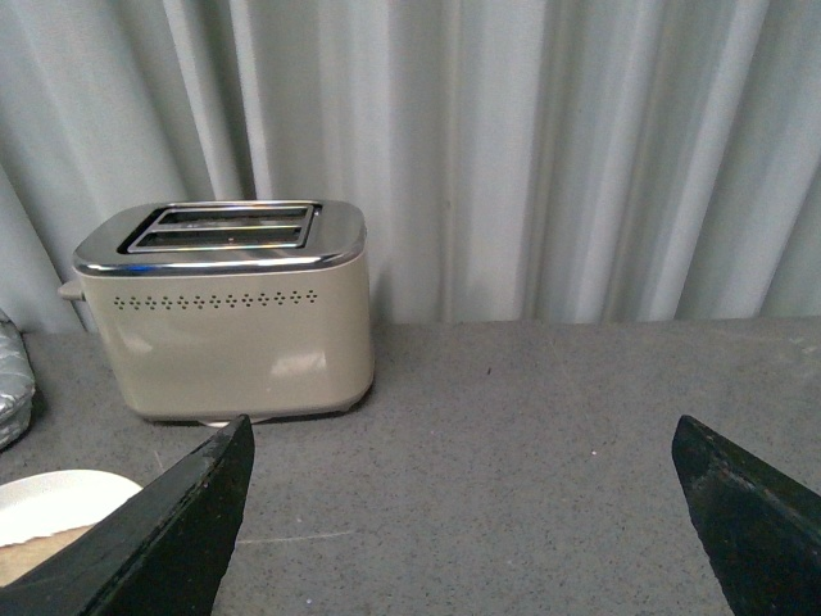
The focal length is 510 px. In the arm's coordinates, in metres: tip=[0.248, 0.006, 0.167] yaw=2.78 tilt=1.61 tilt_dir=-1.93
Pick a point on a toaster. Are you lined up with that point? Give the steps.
Toaster: pixel (228, 304)
Going straight down, the gripper lands: below the picture
Error right in the picture ≈ -0.167 m
Error up in the picture ≈ 0.306 m
Picture right, in the arm's axes = (cos(yaw), sin(yaw)) = (cos(2.78), sin(2.78)) = (-0.935, 0.354)
Picture up, in the arm's axes = (-sin(yaw), cos(yaw)) = (-0.354, -0.935)
Move = error right * picture right + error up * picture up = -0.167 * (-0.935, 0.354) + 0.306 * (-0.354, -0.935) = (0.048, -0.345) m
New position = tip + move = (0.248, 0.006) + (0.048, -0.345) = (0.296, -0.339) m
Distance to move = sqrt(0.048^2 + (-0.345)^2) = 0.348 m
Lined up (within 0.02 m)? 0.348 >= 0.02, so no
